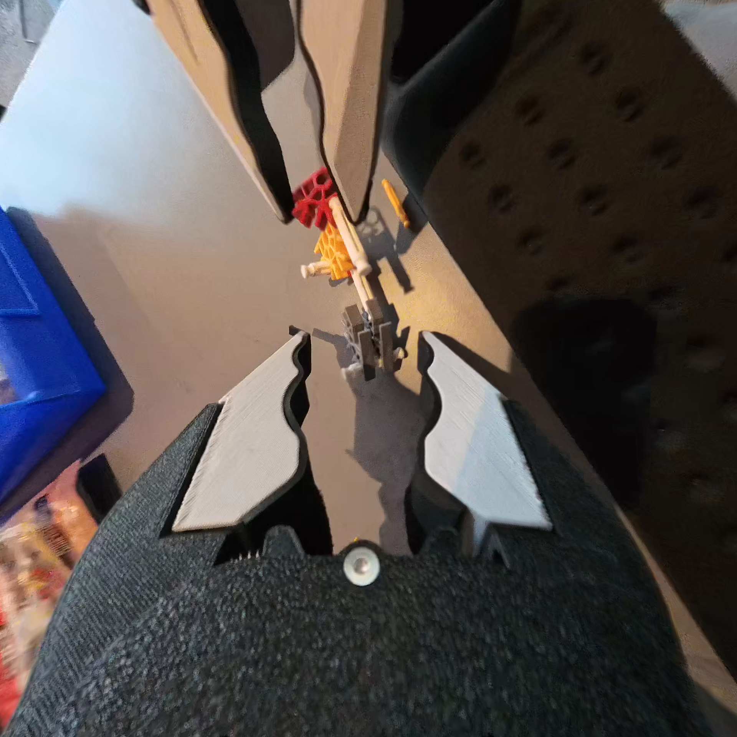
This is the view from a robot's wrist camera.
Operator: Find the distance between the spot at [502, 451] and the spot at [22, 221]. Measure in cm. Digits only.
Robot: 39
Operator: The spot at [730, 179] is how far from the camera? Measure in cm. Digits only.
Robot: 10
Operator: What's the range from the camera to the spot at [324, 179]? Measure in cm. Digits only.
Robot: 13
Operator: the spot at [280, 42] vs the spot at [502, 451], which is further away
Robot: spot at [280, 42]
